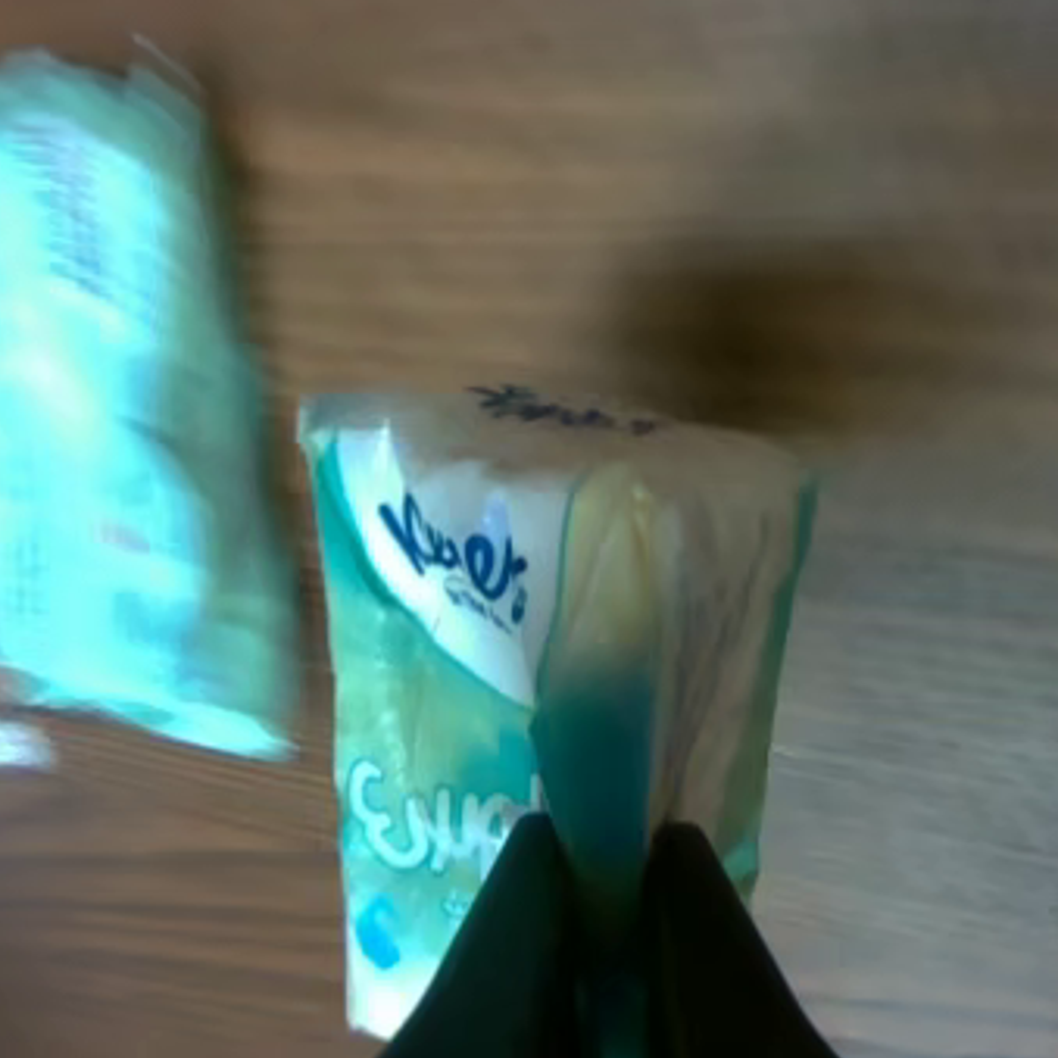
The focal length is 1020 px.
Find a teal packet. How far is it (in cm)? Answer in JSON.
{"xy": [70, 379], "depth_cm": 18.0}
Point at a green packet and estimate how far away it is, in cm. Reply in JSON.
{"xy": [563, 538], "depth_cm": 8.6}
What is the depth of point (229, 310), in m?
0.182
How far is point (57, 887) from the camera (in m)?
0.279
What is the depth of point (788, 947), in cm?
20.3
